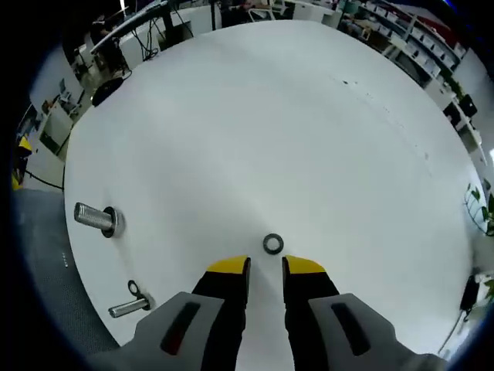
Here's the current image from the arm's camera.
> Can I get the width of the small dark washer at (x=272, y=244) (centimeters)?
1.9cm
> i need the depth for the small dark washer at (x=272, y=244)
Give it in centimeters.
14.2cm
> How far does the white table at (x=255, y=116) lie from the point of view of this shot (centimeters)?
19.5cm
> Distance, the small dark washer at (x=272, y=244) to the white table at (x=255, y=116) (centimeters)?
15.2cm
